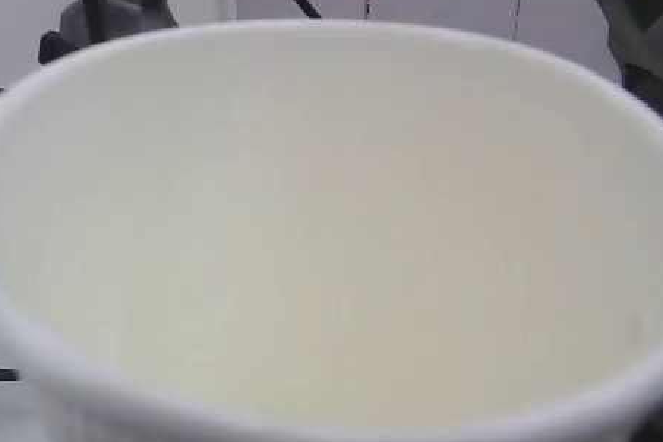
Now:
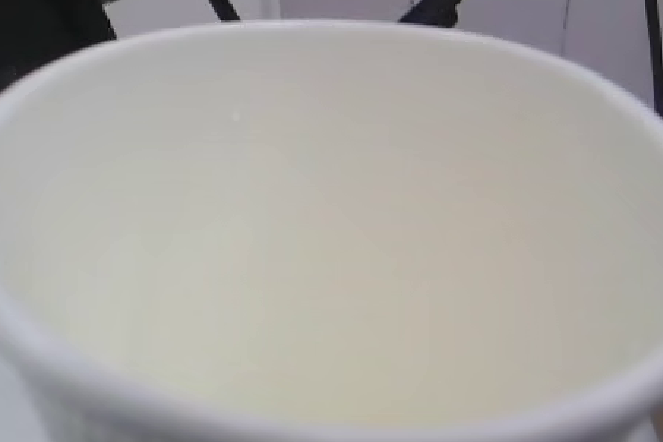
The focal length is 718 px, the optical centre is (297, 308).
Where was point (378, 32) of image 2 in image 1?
moved
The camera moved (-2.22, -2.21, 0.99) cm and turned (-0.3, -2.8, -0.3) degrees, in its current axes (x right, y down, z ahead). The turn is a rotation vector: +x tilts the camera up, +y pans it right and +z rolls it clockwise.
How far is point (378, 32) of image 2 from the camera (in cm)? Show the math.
Match in image 1: it moved, so can't triangulate
Depth ≈ 9.7 cm
